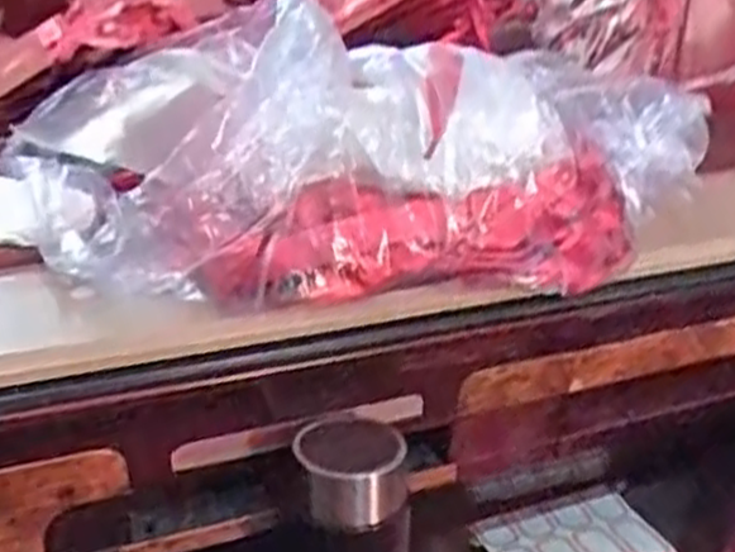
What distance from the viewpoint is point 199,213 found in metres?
0.45

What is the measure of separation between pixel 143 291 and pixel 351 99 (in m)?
0.14

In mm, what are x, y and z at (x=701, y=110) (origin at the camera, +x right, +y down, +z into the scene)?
(188, -93, 549)

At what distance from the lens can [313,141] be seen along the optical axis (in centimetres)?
47.8

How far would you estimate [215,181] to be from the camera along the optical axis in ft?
1.46

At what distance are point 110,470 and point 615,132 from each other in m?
0.32

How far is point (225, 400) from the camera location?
1.561ft

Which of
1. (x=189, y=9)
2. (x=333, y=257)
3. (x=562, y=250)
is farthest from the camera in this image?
(x=189, y=9)

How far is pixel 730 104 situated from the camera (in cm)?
83.7

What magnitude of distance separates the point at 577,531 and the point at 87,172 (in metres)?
0.46

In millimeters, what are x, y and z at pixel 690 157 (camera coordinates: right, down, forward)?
(177, -65, 536)

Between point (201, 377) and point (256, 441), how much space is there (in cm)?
5.0

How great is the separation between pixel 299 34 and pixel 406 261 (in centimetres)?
12.8

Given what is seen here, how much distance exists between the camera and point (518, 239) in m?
0.51

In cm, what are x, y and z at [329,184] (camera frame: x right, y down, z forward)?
(-1.9, -4.6, 48.8)

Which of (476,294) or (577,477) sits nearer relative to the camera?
(476,294)

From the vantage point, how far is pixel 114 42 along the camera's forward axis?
0.73 m

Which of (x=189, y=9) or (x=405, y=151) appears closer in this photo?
(x=405, y=151)

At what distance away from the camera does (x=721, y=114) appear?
0.81 m

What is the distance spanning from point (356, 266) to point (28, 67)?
359 millimetres

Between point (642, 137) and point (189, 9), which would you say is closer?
point (642, 137)

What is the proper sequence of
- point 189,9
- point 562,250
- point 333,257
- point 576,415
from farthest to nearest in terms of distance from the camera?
point 189,9, point 576,415, point 562,250, point 333,257

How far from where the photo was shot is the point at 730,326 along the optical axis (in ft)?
2.08
